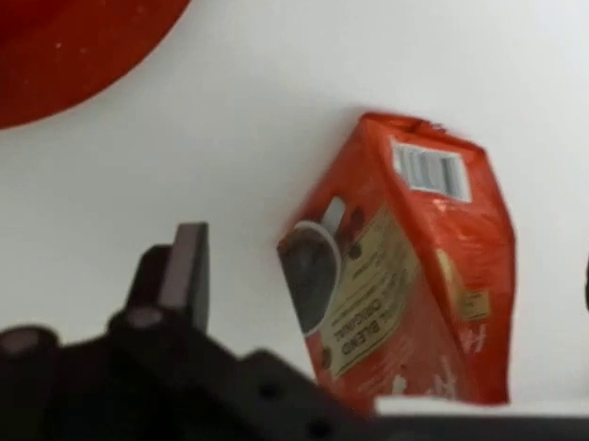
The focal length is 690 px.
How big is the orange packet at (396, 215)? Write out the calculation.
Actual span ≈ 12.4 cm
Edges: (396, 116), (396, 394)
Span in pixels = 394 - 116 = 278 px
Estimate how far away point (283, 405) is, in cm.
8.8
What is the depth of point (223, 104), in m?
0.320
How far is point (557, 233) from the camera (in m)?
0.386
